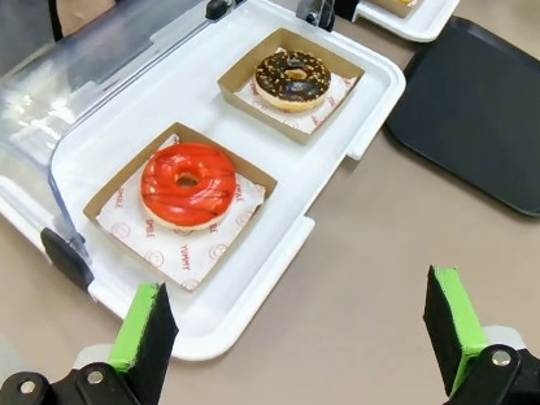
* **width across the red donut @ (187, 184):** 9 centimetres
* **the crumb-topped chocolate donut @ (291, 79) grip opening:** 9 centimetres
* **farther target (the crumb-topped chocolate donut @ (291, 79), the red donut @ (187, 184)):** the crumb-topped chocolate donut
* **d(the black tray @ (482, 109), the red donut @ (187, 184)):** 43 centimetres
